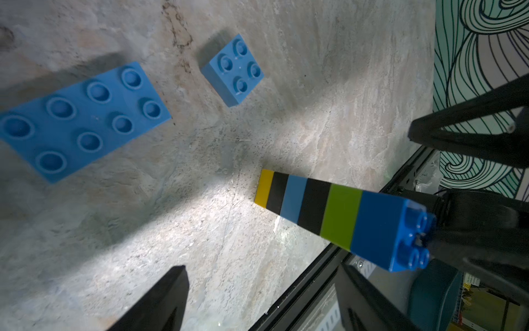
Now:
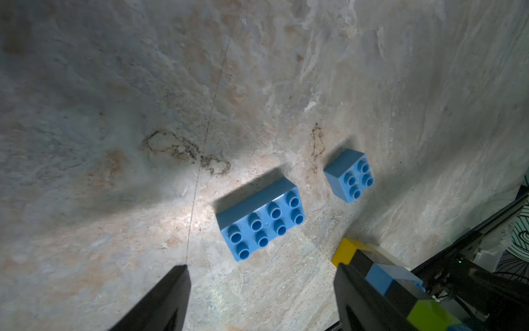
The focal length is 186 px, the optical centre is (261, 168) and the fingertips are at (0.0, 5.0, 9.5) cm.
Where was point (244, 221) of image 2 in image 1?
[34, 103]
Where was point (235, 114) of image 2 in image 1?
out of view
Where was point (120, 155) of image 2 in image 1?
out of view
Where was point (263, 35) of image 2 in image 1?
out of view
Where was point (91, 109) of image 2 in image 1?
out of view
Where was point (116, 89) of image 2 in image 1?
out of view
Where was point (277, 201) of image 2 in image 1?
[101, 77]
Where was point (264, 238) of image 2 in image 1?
[90, 135]
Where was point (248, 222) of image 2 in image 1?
[42, 103]
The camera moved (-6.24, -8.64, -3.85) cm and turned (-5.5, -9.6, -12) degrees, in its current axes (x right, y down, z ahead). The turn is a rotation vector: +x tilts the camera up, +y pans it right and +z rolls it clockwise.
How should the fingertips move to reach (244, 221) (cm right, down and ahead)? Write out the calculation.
In image 1: (34, 103)
Lens distortion: small
With the camera's turn undone = (34, 103) rotated by (5.5, 9.6, 12) degrees = (108, 56)
Shift in y = 56 - 221 = -165 px
Pixels from centre = 56 - 168 = -112 px
Depth = (focal length * move down - pixels from centre * move ahead) / shift = (186 * (-8.64) - (-112) * (-3.85)) / (-165) = (-1607.04 - 431.2) / (-165) = -2038.24 / (-165) = 12.4 cm
Right of the camera: about -1.1 cm
Down from the camera: about 3.3 cm
Offset = (right, down, depth) - fingertips = (-1.1, 3.3, 12.4) - (0.0, 5.0, 9.5) = (-1.1, -1.7, 2.9) cm
Would the fingertips close on that exact spot? no
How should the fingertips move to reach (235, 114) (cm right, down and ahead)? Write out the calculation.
In image 1: out of view, so can't triangulate
Depth by eye: about 12.5 cm
Right of the camera: about -1.7 cm
Down from the camera: about -3.4 cm
Offset = (right, down, depth) - fingertips = (-1.7, -3.4, 12.5) - (0.0, 5.0, 9.5) = (-1.7, -8.4, 3.0) cm
Would the fingertips close on that exact spot? no
